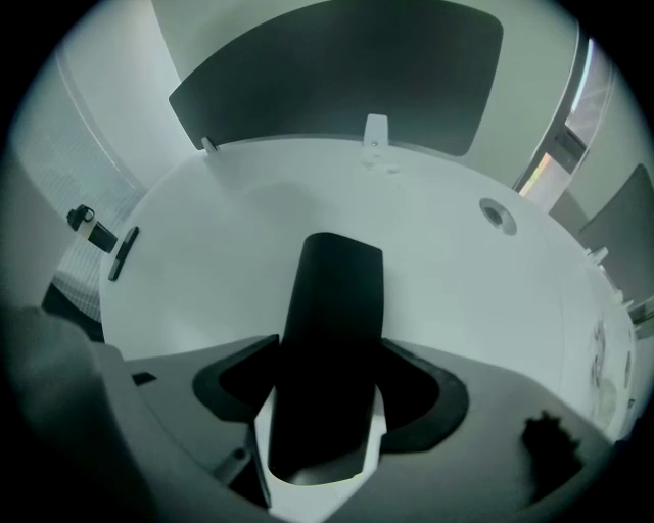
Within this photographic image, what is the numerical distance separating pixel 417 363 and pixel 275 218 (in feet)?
0.590

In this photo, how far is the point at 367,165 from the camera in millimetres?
203

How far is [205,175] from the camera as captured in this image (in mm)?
281

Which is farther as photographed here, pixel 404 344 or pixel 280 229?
pixel 280 229

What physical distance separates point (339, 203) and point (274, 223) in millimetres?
77

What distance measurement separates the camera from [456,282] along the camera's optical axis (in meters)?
0.111

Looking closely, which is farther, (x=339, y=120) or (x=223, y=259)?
(x=339, y=120)

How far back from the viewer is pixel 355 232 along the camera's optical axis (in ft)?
0.483

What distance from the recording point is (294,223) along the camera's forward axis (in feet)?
0.530

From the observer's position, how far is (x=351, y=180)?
18.9 centimetres

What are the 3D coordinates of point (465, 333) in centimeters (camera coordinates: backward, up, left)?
(-9.1, -5.7, -10.8)

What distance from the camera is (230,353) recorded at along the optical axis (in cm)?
6.4

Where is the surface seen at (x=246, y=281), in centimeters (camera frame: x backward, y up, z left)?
(-13.4, -1.8, 7.6)

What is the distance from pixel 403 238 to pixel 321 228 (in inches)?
3.18

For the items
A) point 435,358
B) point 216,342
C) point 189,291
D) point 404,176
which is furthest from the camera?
point 404,176

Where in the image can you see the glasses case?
(332, 277)

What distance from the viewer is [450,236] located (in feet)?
0.438

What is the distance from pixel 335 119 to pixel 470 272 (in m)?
0.312
